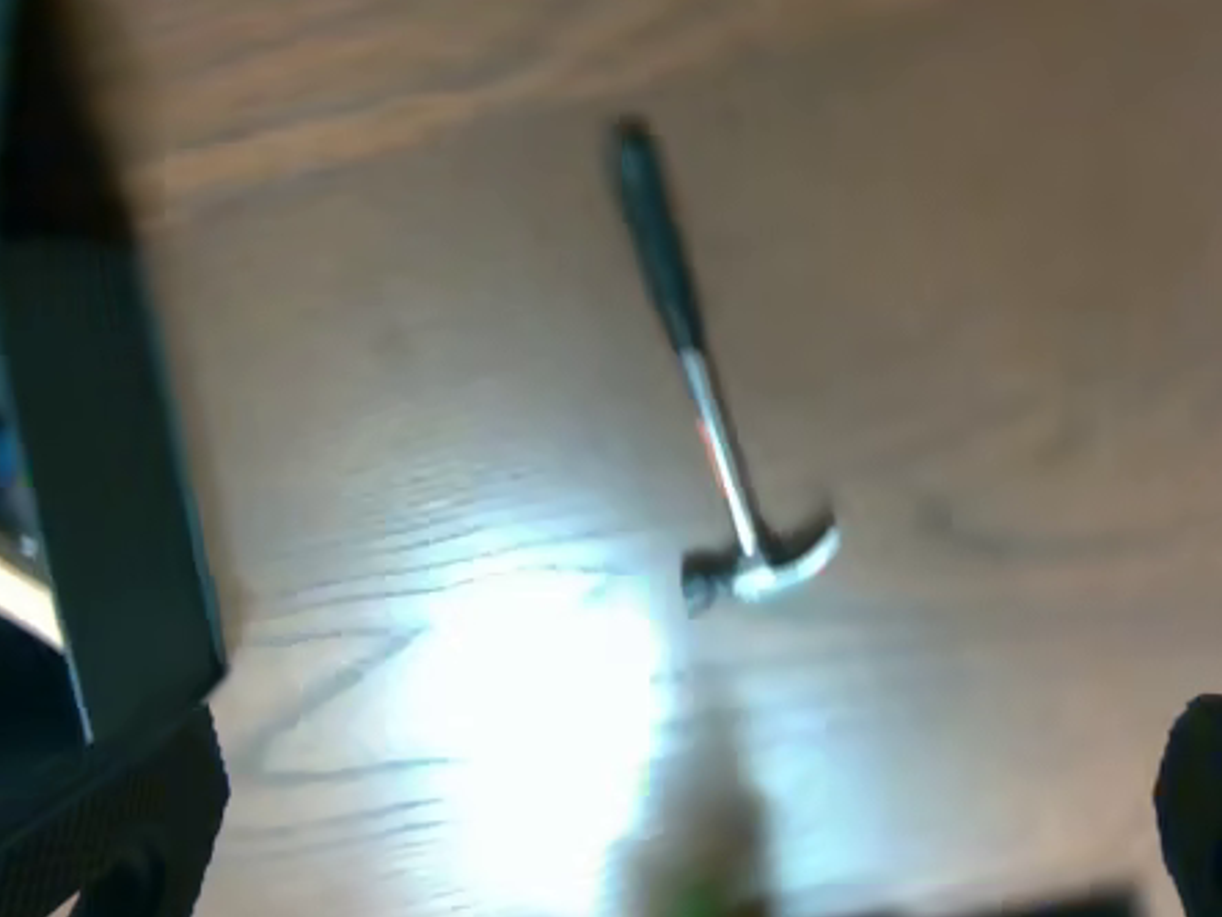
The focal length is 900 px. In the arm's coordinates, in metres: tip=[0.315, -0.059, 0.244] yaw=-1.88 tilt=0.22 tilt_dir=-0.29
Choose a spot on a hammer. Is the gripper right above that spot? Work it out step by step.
Hammer: pixel (708, 400)
Going straight down, the gripper lands at: (648, 404)
Gap right in the picture ≈ 0.022 m
Gap up in the picture ≈ 0.002 m
Picture right, in the arm's axes = (cos(yaw), sin(yaw)) = (cos(-1.88), sin(-1.88)) = (-0.304, -0.953)
Picture up, in the arm's axes = (-sin(yaw), cos(yaw)) = (0.953, -0.304)
Move = gap right * picture right + gap up * picture up = 0.022 * (-0.304, -0.953) + 0.002 * (0.953, -0.304) = (-0.005, -0.022) m
Target = tip + move = (0.315, -0.059) + (-0.005, -0.022) = (0.310, -0.081) m
Distance to move = sqrt((-0.005)^2 + (-0.022)^2) = 0.023 m
Lined up (within 0.02 m)? 0.023 >= 0.02, so no
